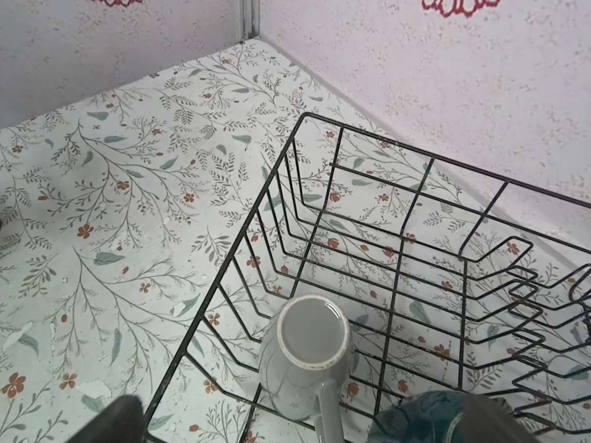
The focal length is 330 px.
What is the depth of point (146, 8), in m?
0.589
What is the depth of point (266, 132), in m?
0.543
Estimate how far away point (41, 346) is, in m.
0.331
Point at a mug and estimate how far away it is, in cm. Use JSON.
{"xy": [306, 356], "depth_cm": 23.0}
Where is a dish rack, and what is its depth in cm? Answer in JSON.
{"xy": [505, 289], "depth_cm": 42.8}
